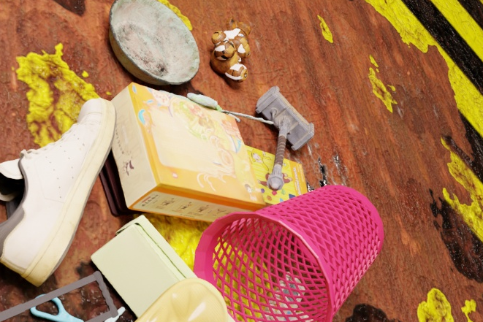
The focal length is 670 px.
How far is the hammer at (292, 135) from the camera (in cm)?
96.6
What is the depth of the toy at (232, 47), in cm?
109.0
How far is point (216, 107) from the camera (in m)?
0.932
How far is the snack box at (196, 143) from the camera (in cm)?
85.4
